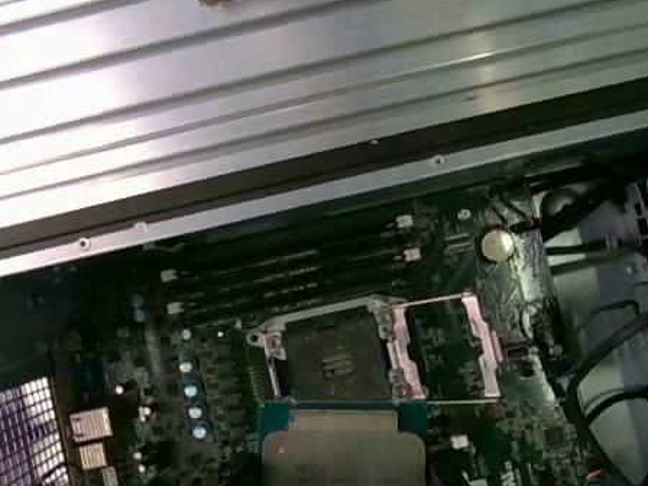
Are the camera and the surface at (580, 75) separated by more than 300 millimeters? yes
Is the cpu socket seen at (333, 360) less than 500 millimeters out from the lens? yes
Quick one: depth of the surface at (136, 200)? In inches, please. 8.5 inches
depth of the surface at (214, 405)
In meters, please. 0.357 meters
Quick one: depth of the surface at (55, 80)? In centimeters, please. 39.6 centimeters
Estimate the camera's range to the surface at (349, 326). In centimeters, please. 35.8 centimeters
